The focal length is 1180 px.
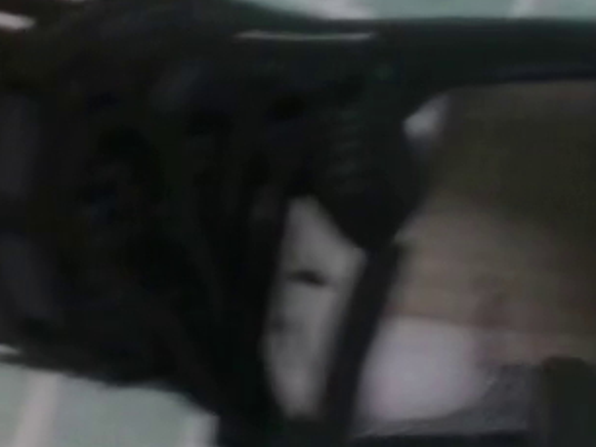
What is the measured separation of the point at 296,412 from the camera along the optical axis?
0.221 m

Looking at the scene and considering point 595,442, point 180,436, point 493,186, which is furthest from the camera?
point 180,436

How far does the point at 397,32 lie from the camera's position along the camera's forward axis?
19.8 cm

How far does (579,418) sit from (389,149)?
10.8 cm

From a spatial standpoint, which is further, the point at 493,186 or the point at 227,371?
the point at 493,186

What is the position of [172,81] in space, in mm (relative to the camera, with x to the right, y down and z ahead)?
(-22, -25, 204)

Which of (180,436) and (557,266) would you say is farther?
(180,436)

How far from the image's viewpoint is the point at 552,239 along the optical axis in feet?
0.834

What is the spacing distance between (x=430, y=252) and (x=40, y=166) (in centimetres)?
9.1

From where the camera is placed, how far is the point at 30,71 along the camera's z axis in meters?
0.213

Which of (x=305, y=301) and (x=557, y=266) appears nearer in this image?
(x=305, y=301)

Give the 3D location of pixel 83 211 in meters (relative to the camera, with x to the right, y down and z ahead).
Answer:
(-0.038, -0.002, 0.211)

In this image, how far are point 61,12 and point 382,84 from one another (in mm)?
71

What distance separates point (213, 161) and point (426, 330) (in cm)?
7.9

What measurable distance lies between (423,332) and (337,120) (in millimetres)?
78

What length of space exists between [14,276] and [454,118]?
0.322 ft

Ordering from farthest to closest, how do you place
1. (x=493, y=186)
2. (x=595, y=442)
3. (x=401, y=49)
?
1. (x=493, y=186)
2. (x=401, y=49)
3. (x=595, y=442)

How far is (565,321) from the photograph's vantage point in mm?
257

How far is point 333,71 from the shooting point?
0.198 metres

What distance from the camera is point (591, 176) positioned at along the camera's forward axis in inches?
9.77

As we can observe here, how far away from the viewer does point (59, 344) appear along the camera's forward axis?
8.85 inches

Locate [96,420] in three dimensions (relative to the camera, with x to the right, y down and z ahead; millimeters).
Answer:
(-50, 49, 297)

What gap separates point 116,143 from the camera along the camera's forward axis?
0.680 feet
